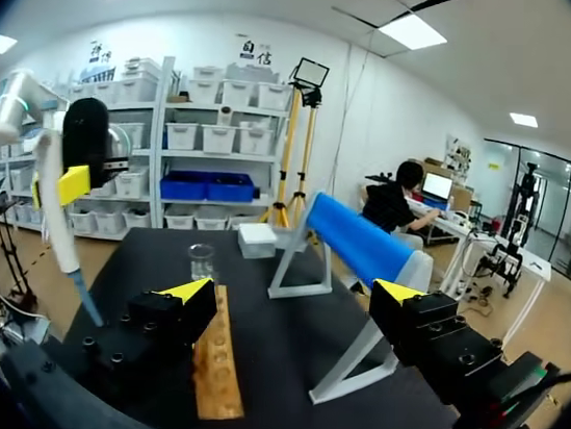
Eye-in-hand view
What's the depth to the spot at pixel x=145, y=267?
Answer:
about 51.9 centimeters
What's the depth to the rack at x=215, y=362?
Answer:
about 23.5 centimeters
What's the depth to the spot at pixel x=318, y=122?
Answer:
about 245.1 centimeters
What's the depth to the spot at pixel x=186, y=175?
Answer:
about 218.4 centimeters
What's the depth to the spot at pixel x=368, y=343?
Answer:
about 20.9 centimeters
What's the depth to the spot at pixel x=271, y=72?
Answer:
about 207.8 centimeters
